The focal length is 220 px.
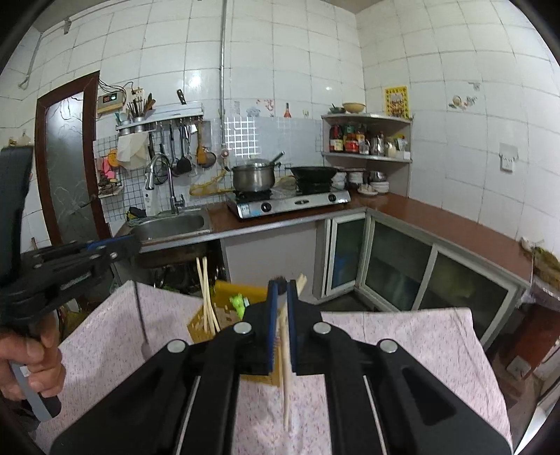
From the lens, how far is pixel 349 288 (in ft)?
5.003

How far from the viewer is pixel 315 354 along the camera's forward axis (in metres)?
0.069

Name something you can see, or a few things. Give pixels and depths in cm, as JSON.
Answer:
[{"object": "yellow utensil holder", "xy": [223, 315], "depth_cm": 36.5}]

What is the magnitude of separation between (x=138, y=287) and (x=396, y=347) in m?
0.716

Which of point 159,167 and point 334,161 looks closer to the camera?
point 159,167

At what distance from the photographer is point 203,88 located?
1.172 meters

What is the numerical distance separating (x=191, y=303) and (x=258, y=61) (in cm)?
161.8

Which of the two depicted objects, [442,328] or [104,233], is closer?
[442,328]

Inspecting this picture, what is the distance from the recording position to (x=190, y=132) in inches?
47.30

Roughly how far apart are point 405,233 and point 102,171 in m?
1.926

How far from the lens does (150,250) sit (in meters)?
0.839

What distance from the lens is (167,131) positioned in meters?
1.144

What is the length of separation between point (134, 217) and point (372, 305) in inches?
69.21

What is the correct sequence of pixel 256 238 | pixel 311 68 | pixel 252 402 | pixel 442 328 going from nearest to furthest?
pixel 252 402 → pixel 442 328 → pixel 256 238 → pixel 311 68

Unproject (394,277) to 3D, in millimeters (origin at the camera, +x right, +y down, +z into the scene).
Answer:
(736, 307, 1232)

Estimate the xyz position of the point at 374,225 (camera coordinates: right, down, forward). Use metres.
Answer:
(0.608, -0.030, 1.309)

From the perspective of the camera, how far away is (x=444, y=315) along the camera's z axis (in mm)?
413

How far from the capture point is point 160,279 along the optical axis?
4.090ft
